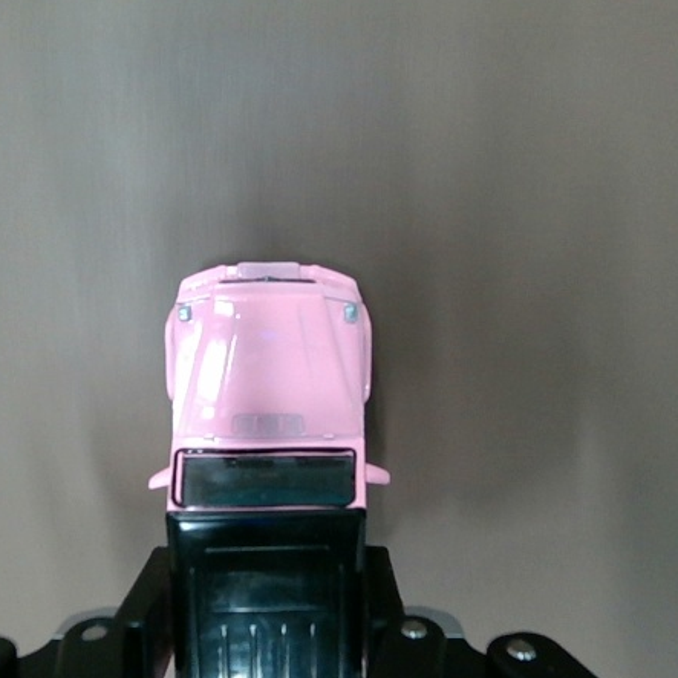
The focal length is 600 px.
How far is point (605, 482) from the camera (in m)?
0.173
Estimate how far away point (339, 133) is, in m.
0.153
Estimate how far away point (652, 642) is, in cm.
18.3
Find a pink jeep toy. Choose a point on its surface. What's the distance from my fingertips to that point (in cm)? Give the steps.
Where the fingertips would meet: at (269, 576), depth ≈ 16.4 cm
Pink jeep toy: at (268, 345), depth ≈ 13.7 cm
Forward = object depth - fingertip depth = 13.7 - 16.4 = -2.7 cm
Right of the fingertips ≈ 0.2 cm
Down from the fingertips ≈ -6.4 cm
Total distance = √(forward² + right² + down²) = √((-2.7)² + 0.2² + (-6.4)²) = 6.9 cm
